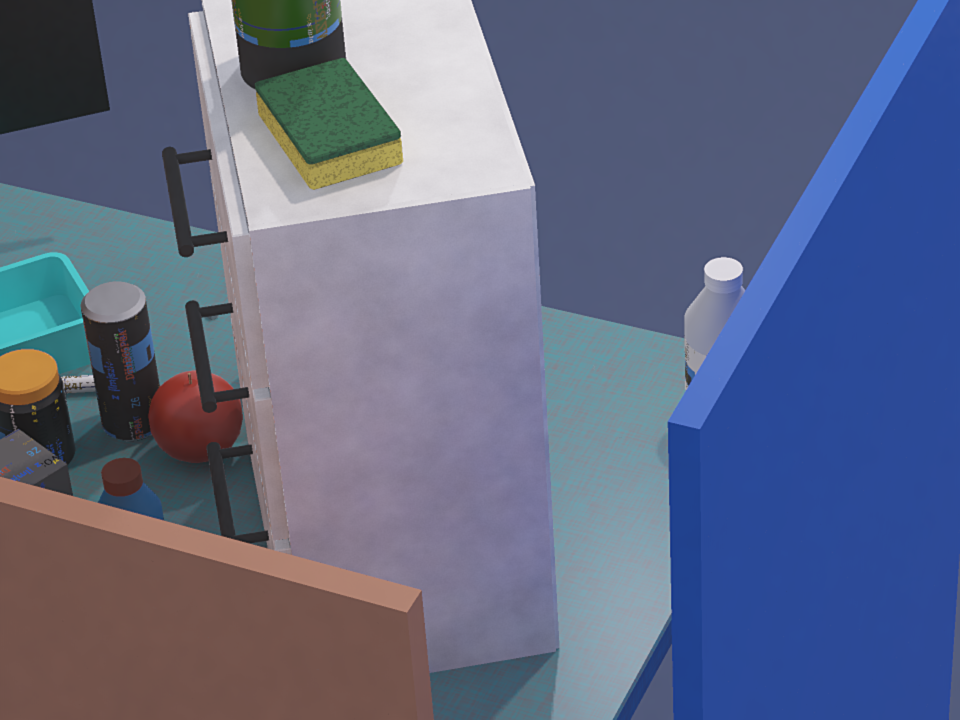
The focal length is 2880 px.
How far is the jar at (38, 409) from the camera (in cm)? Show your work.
Real size ≈ 7.4 cm
Endpoints: (38, 351), (38, 442)
Apparent size = 442 - 351 = 91 px
Depth = focal length × real size / apparent size = 2880 × 7.4 / 91 = 234.2 cm
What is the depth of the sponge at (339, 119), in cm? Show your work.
Real size ≈ 7.6 cm
Endpoints: (275, 138), (382, 107)
Apparent size = √((382 - 275)² + (138 - 107)²) = 111 px
Depth = focal length × real size / apparent size = 2880 × 7.6 / 111 = 197.2 cm
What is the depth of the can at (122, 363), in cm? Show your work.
Real size ≈ 13.9 cm
Endpoints: (109, 282), (136, 440)
Apparent size = √((136 - 109)² + (440 - 282)²) = 160 px
Depth = focal length × real size / apparent size = 2880 × 13.9 / 160 = 250.2 cm
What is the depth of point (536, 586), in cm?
214.2
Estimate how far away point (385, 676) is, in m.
1.696
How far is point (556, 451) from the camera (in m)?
2.368
